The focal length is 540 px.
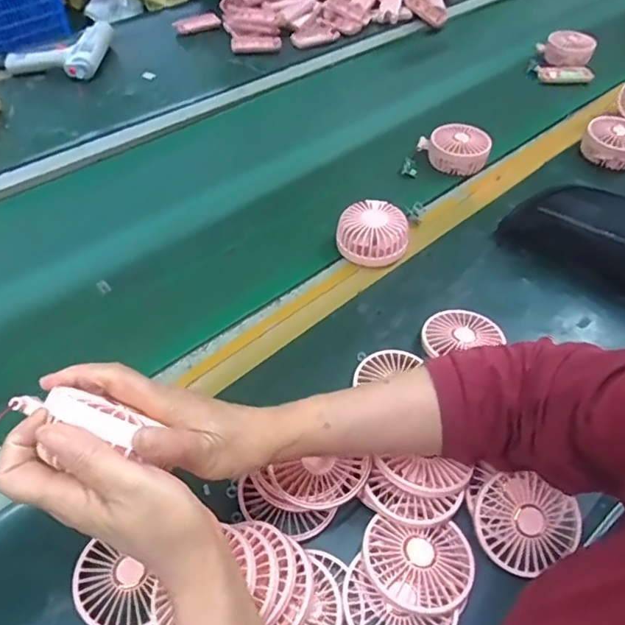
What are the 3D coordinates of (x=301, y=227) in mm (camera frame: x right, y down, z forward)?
(-15, -115, 742)

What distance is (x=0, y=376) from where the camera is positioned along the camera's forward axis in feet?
1.846

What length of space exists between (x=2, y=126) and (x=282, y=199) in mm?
499

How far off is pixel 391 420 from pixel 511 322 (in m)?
0.296

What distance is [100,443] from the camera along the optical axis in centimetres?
30.0

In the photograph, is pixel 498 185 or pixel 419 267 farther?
pixel 498 185

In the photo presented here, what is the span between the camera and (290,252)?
72.6 centimetres

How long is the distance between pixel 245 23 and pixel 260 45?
8.5 cm

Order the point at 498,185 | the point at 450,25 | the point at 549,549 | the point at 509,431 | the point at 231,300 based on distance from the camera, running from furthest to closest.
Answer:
the point at 450,25
the point at 498,185
the point at 231,300
the point at 549,549
the point at 509,431

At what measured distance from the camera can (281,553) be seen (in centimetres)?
41.0

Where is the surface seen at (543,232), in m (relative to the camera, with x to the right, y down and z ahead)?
(0.287, -0.099, 0.672)

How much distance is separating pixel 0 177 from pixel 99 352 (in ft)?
1.121

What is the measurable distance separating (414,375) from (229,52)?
2.970 feet

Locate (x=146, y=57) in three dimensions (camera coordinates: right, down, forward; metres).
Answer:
(-0.330, -0.506, 1.081)

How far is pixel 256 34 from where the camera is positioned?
3.589 feet

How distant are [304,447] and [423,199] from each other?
49.0 cm

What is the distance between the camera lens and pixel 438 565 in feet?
1.369

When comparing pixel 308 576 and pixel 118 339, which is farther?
pixel 118 339

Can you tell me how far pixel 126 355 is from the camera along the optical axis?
0.626 m

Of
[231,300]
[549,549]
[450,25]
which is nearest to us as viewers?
[549,549]

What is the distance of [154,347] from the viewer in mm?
644

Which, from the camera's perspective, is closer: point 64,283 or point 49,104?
point 64,283

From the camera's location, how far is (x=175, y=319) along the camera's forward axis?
662 mm
